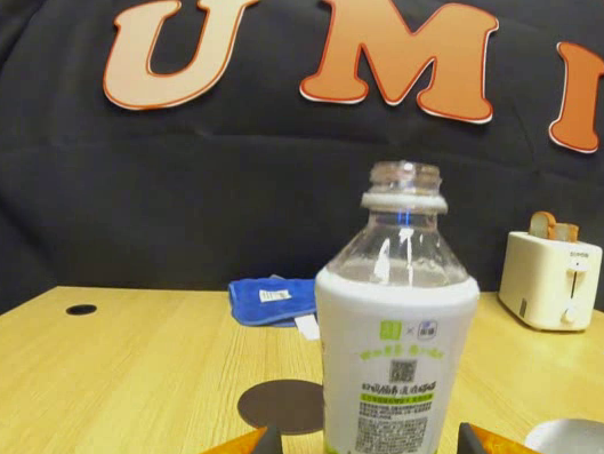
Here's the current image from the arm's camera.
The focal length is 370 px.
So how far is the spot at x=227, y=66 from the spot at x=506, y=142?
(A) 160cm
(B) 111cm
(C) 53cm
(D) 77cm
(C)
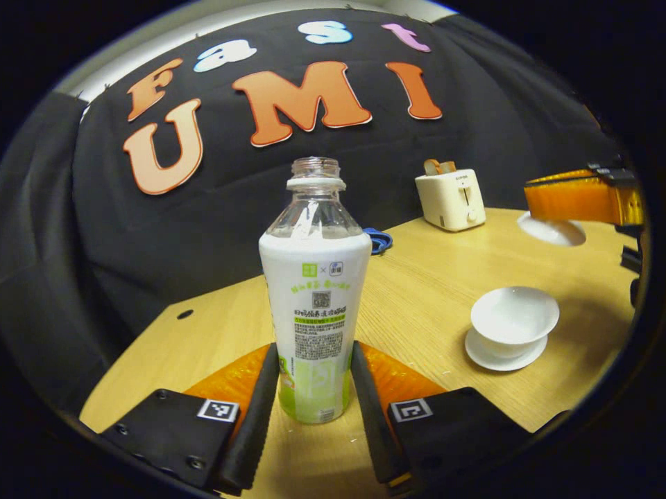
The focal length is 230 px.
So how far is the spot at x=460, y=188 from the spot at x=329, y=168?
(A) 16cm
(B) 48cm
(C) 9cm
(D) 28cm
(B)
